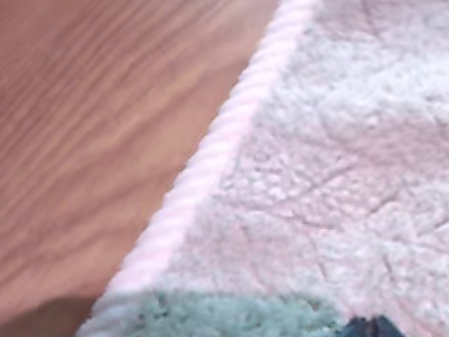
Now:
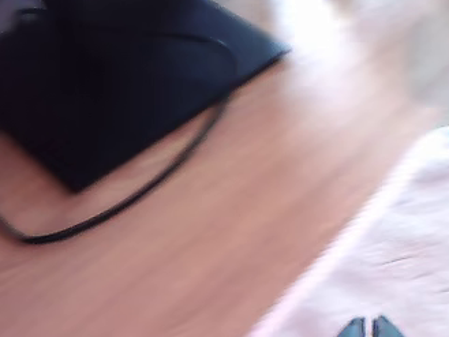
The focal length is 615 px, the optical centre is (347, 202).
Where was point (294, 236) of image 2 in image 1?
[126, 9]
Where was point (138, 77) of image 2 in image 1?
out of view
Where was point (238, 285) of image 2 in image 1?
[25, 103]
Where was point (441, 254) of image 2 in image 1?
[395, 4]
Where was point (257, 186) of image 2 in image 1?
out of view
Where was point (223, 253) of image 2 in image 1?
out of view
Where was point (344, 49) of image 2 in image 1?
out of view
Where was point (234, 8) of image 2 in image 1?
out of view
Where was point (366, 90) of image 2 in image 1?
out of view
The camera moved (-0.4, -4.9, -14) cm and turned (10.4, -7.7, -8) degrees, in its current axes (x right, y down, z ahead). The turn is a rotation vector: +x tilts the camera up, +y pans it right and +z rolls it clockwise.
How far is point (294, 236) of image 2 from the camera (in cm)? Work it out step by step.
Match in image 1: (126, 9)
Lens distortion: small
Without the rotation = (126, 9) rotated by (-10.4, 7.7, 8) degrees = (242, 110)
Shift in y = 110 - 236 = -126 px
Pixels from centre = 110 - 202 = -92 px
Depth = (focal length · move down - pixels from centre · move ahead) / shift = (615 · (-4.9) - (-92) · (-14)) / (-126) = (-3013.5 - 1288) / (-126) = -4301.5 / (-126) = 34.1 cm
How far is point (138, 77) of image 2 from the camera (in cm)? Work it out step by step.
Match in image 1: out of view, so can't triangulate
Estimated depth ≈ 42.4 cm
